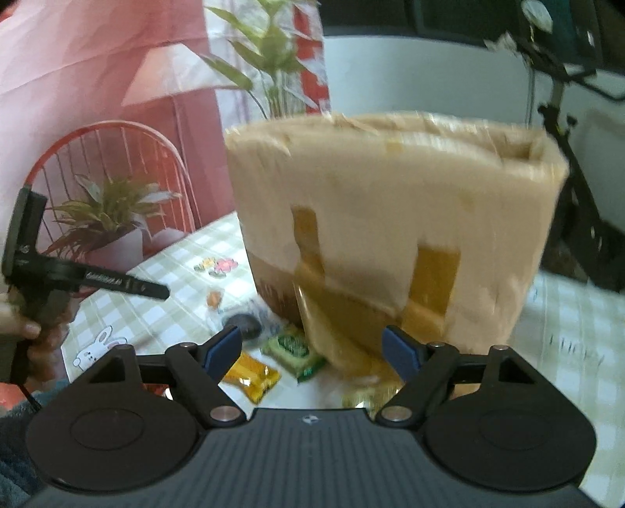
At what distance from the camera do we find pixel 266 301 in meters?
0.362

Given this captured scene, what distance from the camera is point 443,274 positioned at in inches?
6.41

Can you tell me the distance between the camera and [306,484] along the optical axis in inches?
1.47

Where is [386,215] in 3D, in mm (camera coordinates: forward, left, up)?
(173, -46, 26)

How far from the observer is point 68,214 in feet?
1.378

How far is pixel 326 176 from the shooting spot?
0.189 metres

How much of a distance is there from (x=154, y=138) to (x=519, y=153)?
0.624 m

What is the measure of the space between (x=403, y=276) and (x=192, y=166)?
56.8 cm

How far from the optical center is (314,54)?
70.4 cm

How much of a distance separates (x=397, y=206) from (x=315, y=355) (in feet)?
0.596

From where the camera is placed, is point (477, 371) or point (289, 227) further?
point (289, 227)

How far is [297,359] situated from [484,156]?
24.4cm

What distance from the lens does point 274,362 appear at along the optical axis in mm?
300

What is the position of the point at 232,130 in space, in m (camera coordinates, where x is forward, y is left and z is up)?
(0.272, 0.080, 0.131)

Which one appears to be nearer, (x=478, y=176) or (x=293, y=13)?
(x=478, y=176)

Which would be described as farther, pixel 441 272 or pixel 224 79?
pixel 224 79

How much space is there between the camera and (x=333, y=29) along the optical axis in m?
0.951

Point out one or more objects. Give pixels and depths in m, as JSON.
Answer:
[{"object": "green packet", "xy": [295, 350], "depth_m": 0.292}, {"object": "box", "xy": [391, 219], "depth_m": 0.172}]
